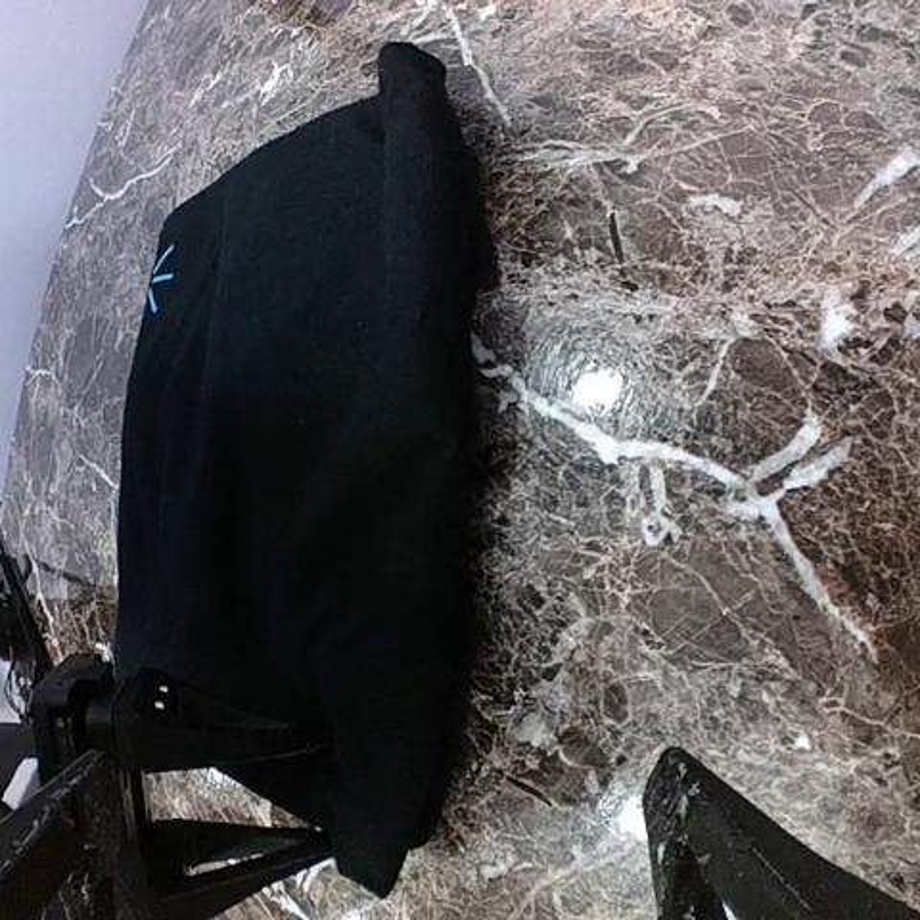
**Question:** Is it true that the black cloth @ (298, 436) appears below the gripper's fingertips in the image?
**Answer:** No.

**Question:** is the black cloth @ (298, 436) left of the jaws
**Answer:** yes

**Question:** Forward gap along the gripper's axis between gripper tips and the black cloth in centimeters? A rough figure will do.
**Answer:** 16 centimetres ahead.

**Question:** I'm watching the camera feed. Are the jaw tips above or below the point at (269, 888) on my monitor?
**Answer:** The jaw tips appear above the point at (269, 888) in the camera image.

